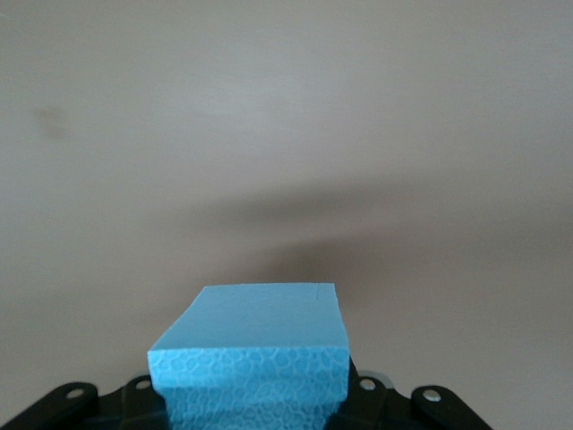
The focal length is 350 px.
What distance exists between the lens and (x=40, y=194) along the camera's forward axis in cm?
31.4

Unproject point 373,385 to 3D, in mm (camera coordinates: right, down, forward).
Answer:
(27, 54, 111)

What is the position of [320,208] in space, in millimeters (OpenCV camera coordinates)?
(29, -10, 325)

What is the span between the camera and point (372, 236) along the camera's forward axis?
333 millimetres

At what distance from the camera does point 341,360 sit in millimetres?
109

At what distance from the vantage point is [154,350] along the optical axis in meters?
0.106

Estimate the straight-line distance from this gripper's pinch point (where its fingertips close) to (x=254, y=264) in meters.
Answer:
0.173

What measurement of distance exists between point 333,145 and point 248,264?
137 mm

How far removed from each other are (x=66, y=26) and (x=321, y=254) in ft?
0.962

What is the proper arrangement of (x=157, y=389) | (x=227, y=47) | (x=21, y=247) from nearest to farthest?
(x=157, y=389), (x=227, y=47), (x=21, y=247)

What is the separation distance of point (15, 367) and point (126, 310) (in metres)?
0.133

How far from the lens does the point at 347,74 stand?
299mm

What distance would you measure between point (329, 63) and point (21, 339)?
1.309 feet

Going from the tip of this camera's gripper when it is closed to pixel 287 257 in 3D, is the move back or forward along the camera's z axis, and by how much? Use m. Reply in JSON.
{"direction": "forward", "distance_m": 0.171}

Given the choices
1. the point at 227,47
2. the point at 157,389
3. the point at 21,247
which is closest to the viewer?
the point at 157,389

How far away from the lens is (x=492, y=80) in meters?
0.304

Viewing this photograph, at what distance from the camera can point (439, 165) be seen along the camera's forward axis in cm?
31.9

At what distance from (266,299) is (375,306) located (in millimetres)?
222

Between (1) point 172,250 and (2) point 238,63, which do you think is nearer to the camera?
(2) point 238,63

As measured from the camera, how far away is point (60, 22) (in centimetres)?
28.2

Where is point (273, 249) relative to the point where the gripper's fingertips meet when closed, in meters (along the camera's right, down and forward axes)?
(-0.005, -0.033, 0.168)

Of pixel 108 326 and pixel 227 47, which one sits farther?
pixel 108 326

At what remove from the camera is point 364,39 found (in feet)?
0.961

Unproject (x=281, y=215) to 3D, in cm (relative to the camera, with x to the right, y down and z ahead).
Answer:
(-0.7, -0.3, 32.5)

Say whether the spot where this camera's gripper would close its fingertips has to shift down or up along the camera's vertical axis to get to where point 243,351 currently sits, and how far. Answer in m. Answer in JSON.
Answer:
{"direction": "up", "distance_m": 0.020}

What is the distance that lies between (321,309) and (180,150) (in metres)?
0.224

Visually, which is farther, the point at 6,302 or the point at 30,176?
the point at 6,302
